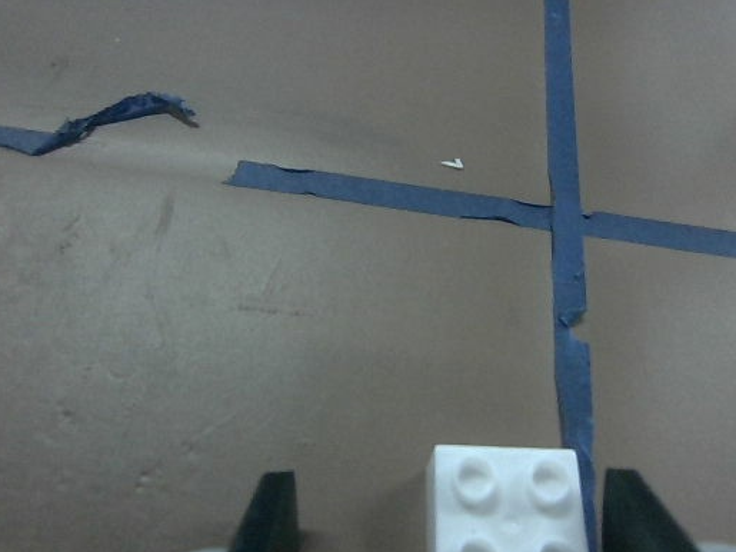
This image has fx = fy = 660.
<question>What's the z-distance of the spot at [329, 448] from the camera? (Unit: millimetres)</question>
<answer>About 165 mm</answer>
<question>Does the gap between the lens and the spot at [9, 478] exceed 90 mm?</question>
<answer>Yes</answer>
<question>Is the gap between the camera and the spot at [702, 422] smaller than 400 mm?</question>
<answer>Yes</answer>
